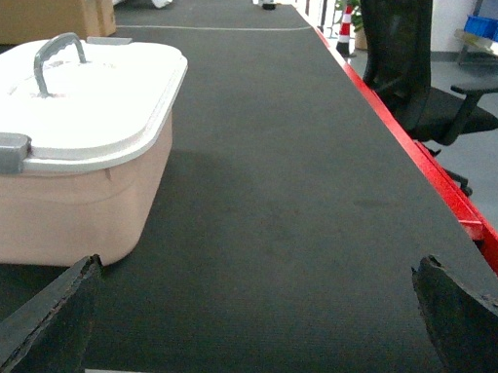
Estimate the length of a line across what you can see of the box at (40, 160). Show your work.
True size ≈ 22.0 cm
Edge pixels: (35, 263), (46, 43)
Size in the image = sqrt((46 - 35)^2 + (263 - 43)^2) = 220 px
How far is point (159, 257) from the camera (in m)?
0.420
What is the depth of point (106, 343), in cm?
34.8
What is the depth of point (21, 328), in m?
0.071
